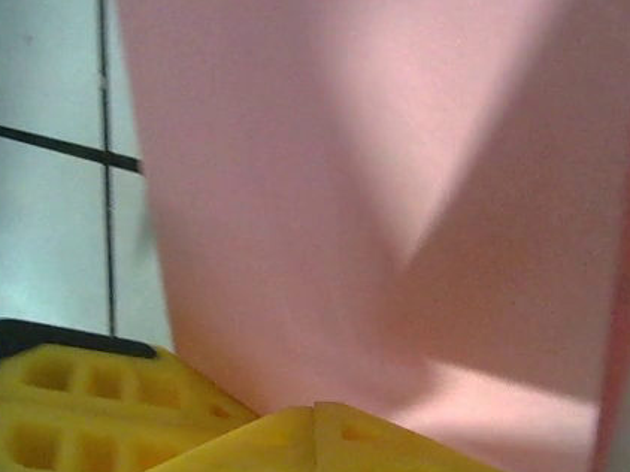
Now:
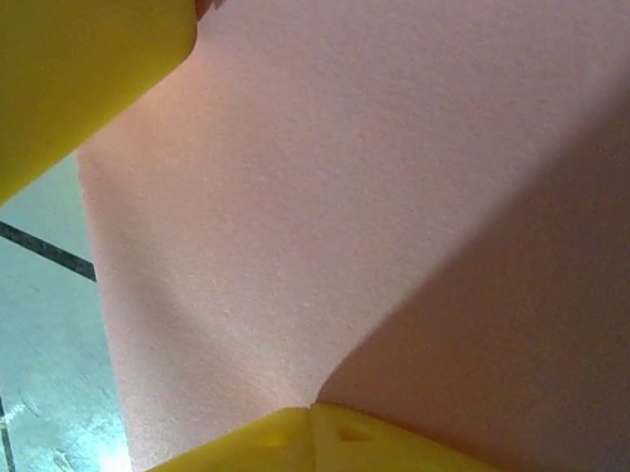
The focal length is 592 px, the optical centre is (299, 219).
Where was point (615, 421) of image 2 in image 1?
out of view
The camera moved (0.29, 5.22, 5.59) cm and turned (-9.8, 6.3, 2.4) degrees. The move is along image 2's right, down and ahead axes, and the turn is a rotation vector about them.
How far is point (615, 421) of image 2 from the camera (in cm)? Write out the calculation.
In image 1: out of view, so can't triangulate
Estimated depth ≈ 6.5 cm
